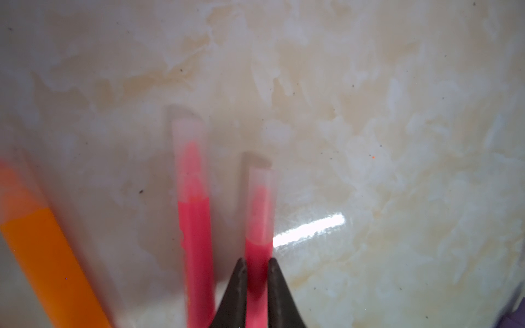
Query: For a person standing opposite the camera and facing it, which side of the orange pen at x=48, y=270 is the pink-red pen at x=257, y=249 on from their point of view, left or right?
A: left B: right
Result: A: left
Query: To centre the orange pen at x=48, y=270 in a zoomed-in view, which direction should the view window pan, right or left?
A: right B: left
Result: B: left
